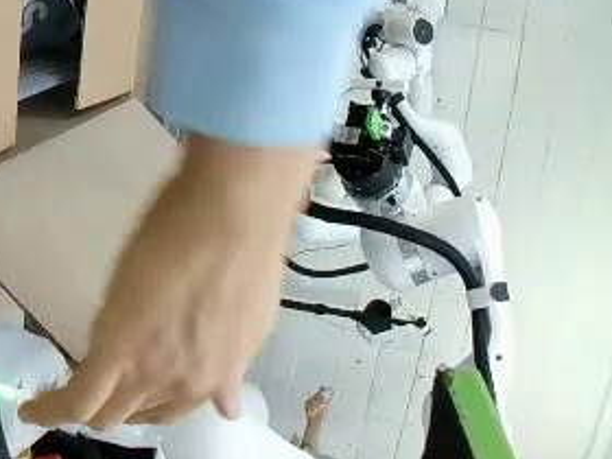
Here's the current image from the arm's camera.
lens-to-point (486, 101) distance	3.0m.
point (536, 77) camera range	2.9m.
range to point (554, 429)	3.2m.
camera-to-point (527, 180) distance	3.0m.
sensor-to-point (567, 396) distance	3.2m.
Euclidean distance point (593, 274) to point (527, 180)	0.5m.
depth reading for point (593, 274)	3.0m.
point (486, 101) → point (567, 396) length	1.3m.
